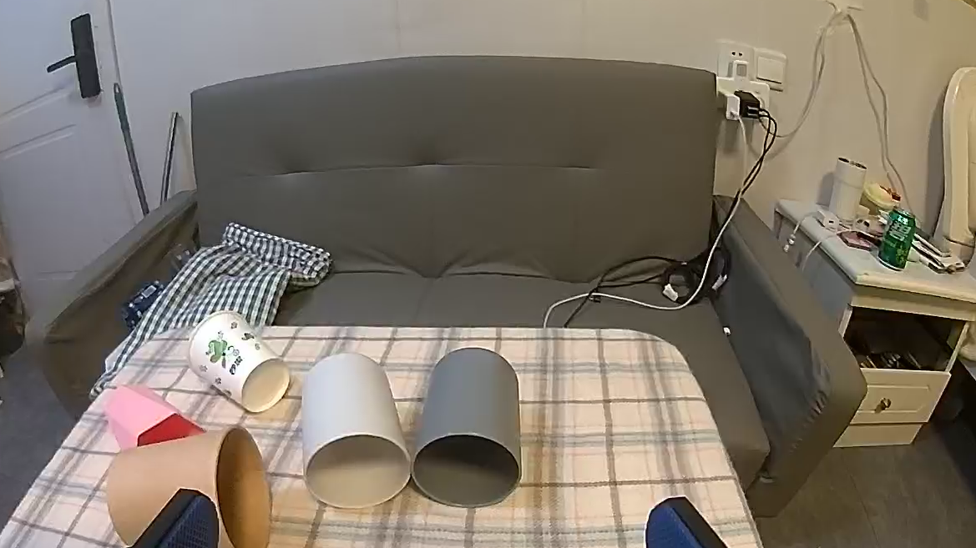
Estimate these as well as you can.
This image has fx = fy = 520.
the white cup width, estimated (mm):
64
the white cup length estimate (mm):
111
depth reading for the white cup (mm):
304
